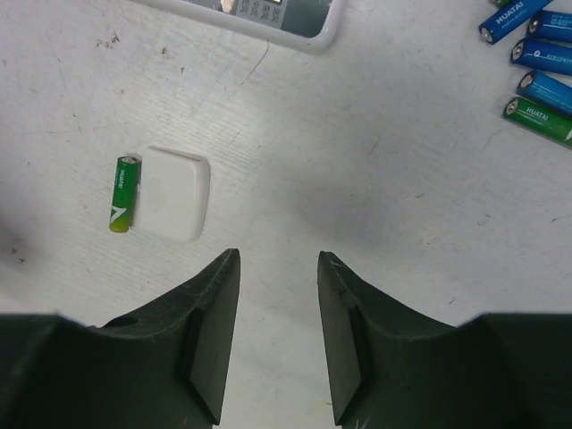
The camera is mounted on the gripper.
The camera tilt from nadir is 25°.
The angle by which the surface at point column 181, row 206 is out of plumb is 87°.
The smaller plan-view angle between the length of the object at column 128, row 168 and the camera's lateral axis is 73°.
